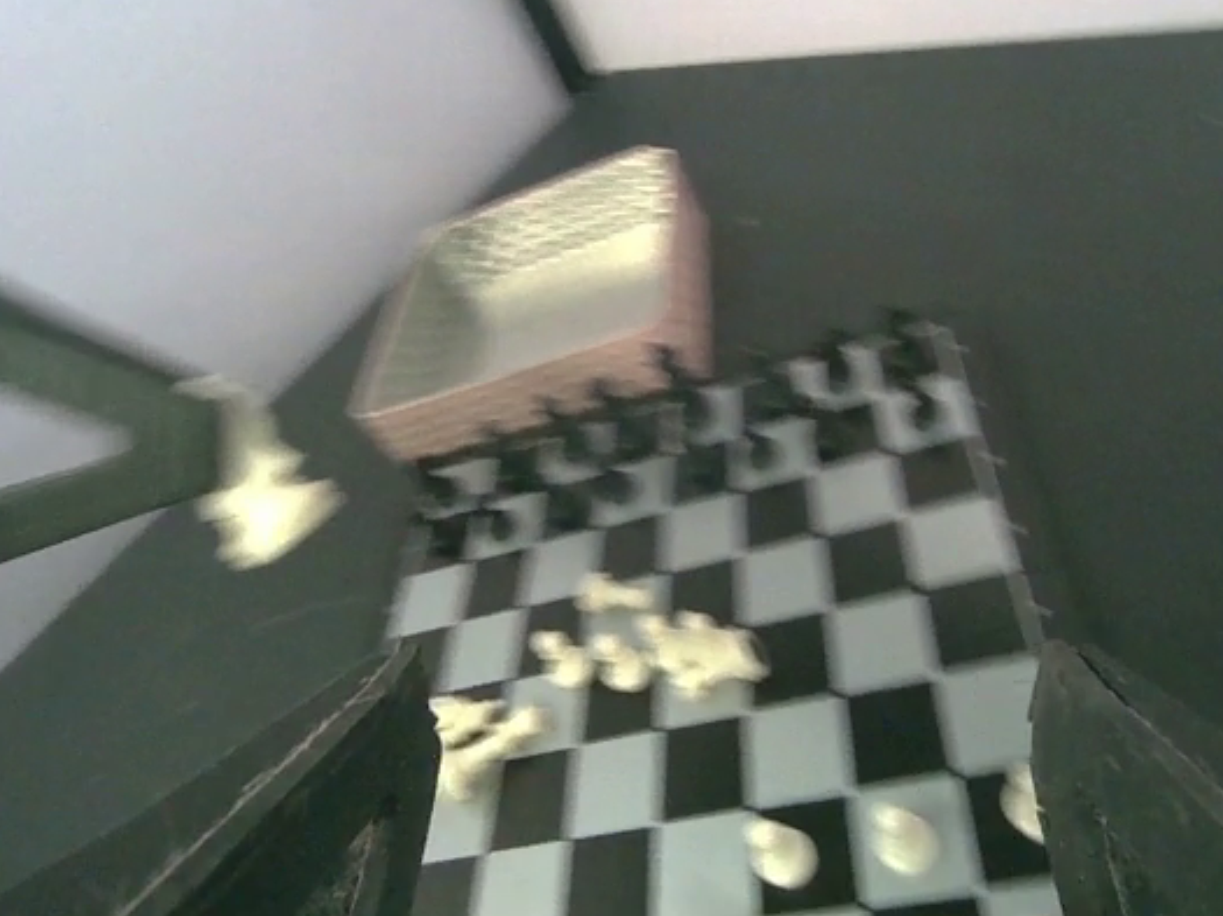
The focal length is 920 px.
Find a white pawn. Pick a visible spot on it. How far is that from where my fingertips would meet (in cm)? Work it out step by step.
Where the fingertips would meet: pixel (732, 702), depth ≈ 9.6 cm
White pawn: pixel (786, 858), depth ≈ 25.7 cm
Forward = object depth - fingertip depth = 25.7 - 9.6 = 16.1 cm
Right of the fingertips ≈ 2.0 cm
Down from the fingertips ≈ 10.1 cm
Straight-line distance = √(forward² + right² + down²) = √(16.1² + 2.0² + 10.1²) = 19.1 cm
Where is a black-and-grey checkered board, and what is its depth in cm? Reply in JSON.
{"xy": [867, 567], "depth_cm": 32.4}
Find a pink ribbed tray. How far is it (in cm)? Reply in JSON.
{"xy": [541, 294], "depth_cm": 56.5}
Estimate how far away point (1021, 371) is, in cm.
38.0
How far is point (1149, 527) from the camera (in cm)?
31.1
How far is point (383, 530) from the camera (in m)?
0.466
